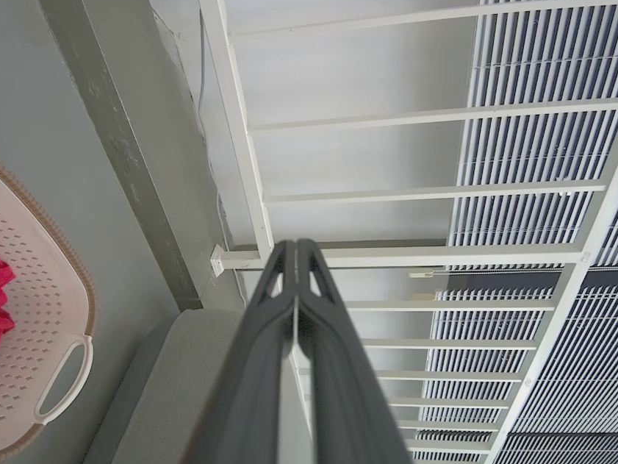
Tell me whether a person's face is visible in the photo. No, none is visible.
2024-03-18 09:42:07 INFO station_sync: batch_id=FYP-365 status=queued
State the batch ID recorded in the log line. The batch ID is FYP-365.
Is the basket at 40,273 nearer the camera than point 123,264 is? yes
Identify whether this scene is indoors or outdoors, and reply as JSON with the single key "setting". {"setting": "indoors"}
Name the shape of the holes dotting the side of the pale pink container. Small and round
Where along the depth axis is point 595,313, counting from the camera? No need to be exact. 106 centimeters
